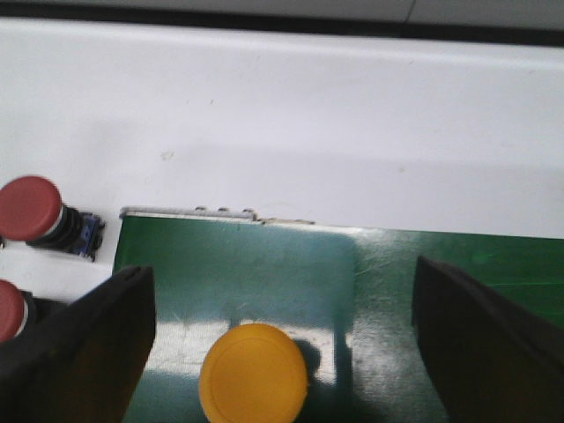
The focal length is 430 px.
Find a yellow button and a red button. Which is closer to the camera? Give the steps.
Yellow button: at (273, 397), depth ≈ 15.3 cm
Red button: at (30, 200), depth ≈ 24.2 cm
Depths: 15.3 < 24.2
Answer: yellow button
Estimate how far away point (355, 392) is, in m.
0.215
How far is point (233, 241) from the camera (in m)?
0.240
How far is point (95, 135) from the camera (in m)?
0.339
